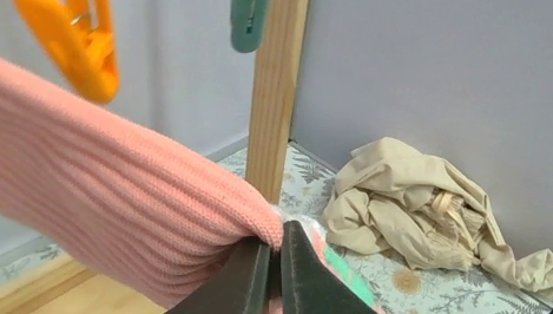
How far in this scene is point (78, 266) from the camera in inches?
23.65

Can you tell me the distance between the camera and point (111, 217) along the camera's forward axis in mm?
119

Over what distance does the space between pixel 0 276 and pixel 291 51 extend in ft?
1.466

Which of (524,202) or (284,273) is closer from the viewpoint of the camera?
(284,273)

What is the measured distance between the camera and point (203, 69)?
2.565 feet

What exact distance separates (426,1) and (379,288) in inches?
16.10

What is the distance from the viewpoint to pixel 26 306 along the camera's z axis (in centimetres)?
56.2

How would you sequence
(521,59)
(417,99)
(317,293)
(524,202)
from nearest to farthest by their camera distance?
(317,293)
(521,59)
(524,202)
(417,99)

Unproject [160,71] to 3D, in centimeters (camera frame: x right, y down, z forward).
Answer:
(-16.3, -12.1, 72.1)

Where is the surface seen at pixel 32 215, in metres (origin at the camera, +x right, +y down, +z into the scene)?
(-0.061, 0.015, 0.127)

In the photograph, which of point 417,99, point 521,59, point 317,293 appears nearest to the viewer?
point 317,293

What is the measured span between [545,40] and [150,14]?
1.665 feet

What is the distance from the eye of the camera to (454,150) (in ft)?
2.552

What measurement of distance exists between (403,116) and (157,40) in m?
0.399

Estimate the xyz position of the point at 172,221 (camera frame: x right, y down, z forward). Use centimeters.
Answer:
(-2.4, 1.5, 11.6)

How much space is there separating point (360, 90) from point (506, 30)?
256mm

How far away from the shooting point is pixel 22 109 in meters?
0.109

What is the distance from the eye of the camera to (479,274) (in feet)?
2.331

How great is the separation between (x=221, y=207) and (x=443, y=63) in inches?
27.15

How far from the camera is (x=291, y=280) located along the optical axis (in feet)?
0.319

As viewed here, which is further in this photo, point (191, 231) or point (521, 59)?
point (521, 59)

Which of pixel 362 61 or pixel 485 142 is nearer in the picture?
pixel 485 142

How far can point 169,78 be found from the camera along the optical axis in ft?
2.419
